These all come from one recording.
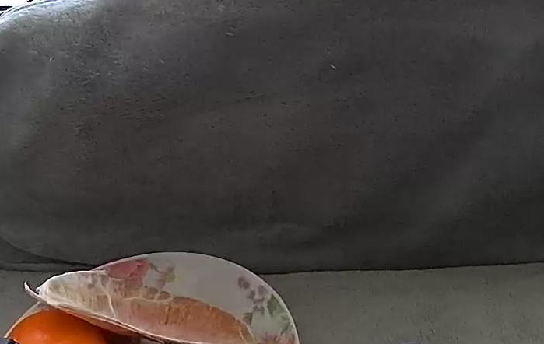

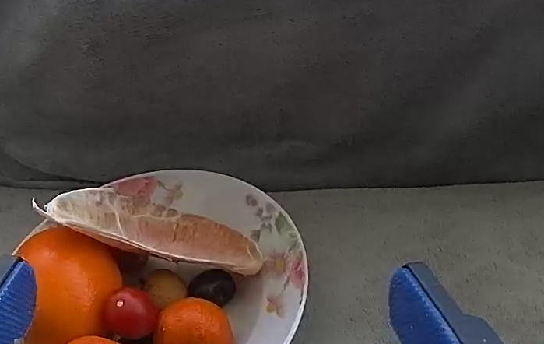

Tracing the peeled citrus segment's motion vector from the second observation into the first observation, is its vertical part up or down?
Down.
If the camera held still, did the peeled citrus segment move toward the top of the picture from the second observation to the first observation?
No.
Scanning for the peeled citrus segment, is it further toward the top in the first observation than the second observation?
No.
